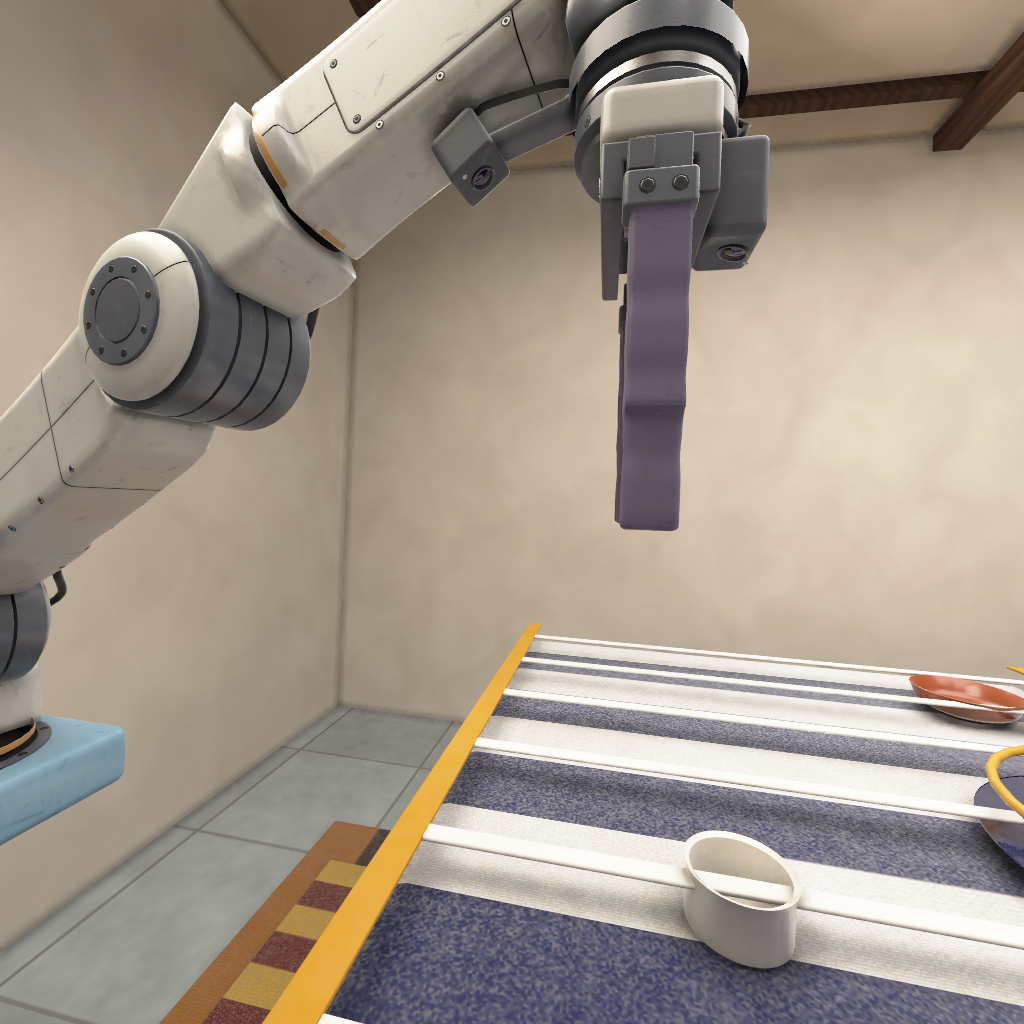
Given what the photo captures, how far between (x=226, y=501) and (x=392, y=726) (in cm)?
144.8

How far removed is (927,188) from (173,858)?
4.06m

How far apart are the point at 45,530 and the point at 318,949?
37.0 centimetres

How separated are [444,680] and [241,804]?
1.08 m

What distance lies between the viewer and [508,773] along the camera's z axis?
74.4cm

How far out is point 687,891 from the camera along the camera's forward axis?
0.49 m

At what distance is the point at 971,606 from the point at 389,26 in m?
3.03

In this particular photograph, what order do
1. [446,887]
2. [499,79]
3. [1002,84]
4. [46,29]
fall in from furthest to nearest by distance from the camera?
[1002,84]
[46,29]
[446,887]
[499,79]

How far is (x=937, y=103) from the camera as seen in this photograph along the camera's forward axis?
82.64 inches

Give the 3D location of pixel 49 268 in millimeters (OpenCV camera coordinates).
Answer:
(-1223, -644, 1300)

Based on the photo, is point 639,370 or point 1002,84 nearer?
point 639,370

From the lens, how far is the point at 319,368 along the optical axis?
2.52 m

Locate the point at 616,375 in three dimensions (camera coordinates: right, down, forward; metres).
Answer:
(0.539, -0.705, 2.538)

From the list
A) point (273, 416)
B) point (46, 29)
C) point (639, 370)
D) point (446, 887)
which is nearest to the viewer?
point (639, 370)

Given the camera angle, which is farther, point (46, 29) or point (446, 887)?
point (46, 29)

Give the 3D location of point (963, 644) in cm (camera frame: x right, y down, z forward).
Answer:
(206.9, 60.7, 225.3)

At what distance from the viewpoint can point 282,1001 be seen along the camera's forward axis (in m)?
0.35

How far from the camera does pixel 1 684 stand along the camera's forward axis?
1.343ft

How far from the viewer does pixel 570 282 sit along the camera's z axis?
2580 millimetres

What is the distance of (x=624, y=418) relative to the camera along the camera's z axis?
0.510 ft

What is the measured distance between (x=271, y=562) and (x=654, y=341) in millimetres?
2380

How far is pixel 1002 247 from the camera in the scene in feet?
7.27

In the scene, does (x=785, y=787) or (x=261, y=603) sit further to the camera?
(x=261, y=603)
